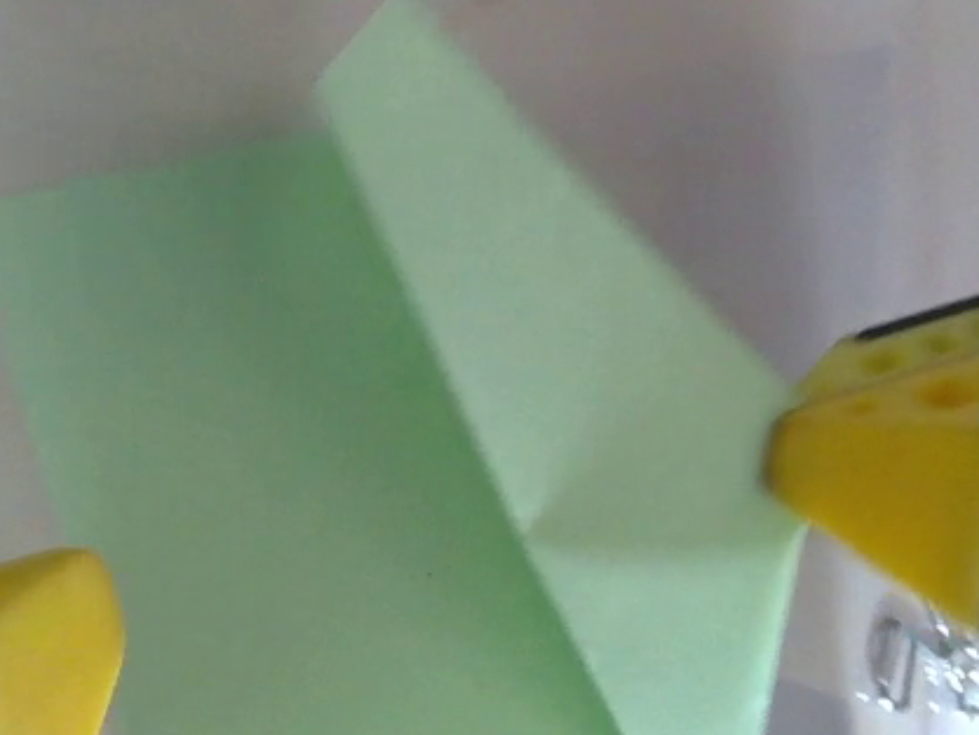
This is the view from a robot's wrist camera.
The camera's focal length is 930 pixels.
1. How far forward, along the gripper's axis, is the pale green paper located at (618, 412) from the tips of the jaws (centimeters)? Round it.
5 cm
